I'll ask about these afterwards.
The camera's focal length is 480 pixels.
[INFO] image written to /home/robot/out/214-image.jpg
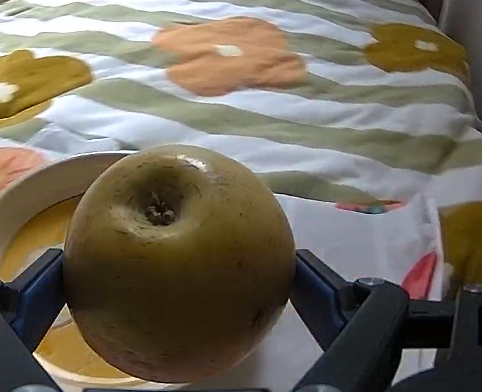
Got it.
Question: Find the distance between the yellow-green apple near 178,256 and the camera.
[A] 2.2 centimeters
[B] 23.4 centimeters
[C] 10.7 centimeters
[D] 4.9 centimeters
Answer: [C]

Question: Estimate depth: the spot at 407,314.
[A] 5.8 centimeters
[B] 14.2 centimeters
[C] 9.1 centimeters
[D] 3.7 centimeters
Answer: [C]

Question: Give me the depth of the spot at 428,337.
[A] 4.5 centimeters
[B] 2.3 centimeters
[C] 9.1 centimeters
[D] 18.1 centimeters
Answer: [C]

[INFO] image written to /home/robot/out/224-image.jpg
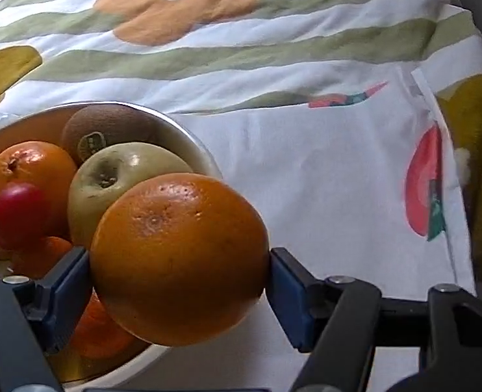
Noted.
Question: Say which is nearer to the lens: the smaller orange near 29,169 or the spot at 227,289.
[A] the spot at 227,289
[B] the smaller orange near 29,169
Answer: [A]

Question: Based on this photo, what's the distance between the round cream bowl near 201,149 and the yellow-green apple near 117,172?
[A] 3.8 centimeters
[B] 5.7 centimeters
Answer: [B]

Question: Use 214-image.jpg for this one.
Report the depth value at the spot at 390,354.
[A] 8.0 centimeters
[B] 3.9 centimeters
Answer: [A]

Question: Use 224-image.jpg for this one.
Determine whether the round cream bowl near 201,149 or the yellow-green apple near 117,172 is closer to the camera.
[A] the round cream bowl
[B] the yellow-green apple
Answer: [B]

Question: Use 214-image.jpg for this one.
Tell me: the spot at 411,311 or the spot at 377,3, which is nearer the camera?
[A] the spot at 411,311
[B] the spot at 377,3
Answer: [A]

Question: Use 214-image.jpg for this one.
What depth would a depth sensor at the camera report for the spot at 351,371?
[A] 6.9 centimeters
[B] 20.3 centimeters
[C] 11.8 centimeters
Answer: [A]

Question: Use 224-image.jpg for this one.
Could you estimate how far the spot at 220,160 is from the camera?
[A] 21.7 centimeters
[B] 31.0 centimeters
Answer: [B]

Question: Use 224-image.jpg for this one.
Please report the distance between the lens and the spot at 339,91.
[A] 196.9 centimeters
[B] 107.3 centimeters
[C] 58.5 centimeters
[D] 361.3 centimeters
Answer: [C]

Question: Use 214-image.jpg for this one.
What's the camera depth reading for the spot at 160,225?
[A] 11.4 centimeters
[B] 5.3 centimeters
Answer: [A]

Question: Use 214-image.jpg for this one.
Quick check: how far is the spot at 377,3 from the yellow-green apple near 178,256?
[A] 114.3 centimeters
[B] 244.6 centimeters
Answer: [A]

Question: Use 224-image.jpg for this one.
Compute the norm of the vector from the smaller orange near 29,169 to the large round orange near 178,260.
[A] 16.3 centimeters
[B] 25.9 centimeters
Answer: [A]

